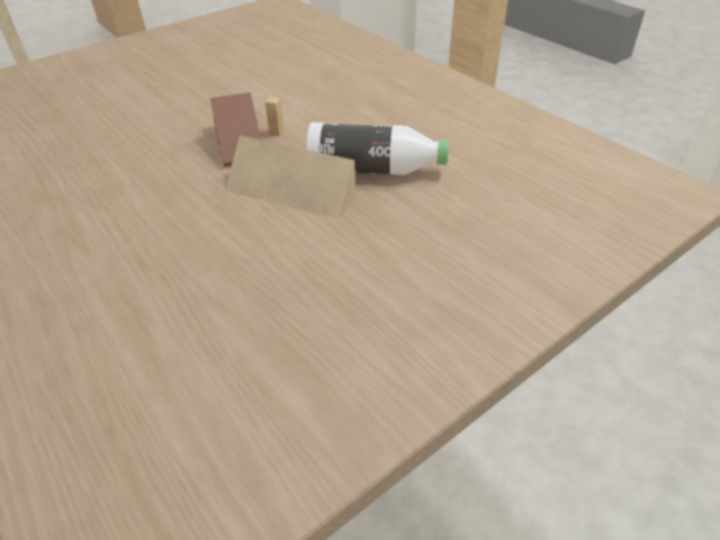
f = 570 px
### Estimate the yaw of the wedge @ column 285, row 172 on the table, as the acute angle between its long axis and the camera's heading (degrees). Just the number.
66

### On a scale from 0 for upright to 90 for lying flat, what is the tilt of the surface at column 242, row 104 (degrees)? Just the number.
58

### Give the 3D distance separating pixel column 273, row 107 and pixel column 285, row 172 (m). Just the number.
0.140

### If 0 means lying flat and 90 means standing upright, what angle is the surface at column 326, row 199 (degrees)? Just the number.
47

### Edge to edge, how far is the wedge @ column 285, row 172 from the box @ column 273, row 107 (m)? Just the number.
0.093

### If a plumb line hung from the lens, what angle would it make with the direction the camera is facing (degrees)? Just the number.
47

